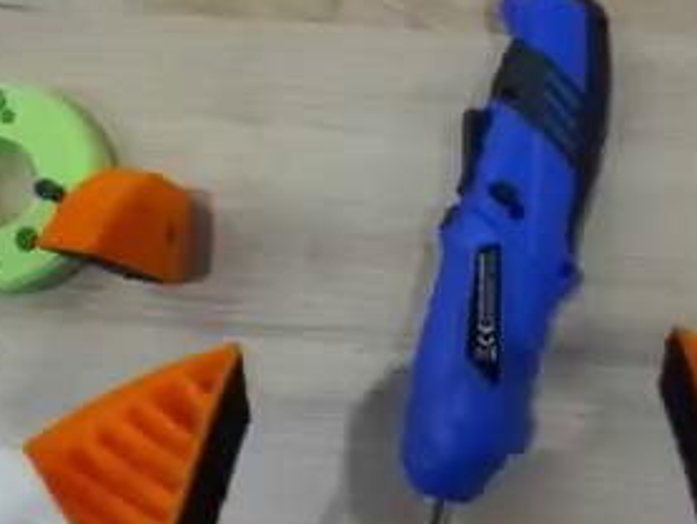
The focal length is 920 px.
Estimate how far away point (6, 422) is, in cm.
38.7
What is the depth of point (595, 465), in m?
0.374
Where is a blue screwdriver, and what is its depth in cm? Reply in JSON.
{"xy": [537, 131], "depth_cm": 34.9}
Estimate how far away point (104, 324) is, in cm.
38.9
